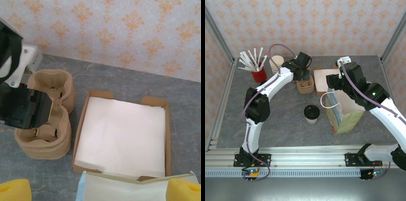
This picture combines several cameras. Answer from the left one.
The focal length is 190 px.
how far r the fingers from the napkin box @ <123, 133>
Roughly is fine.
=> Close to 383 mm.
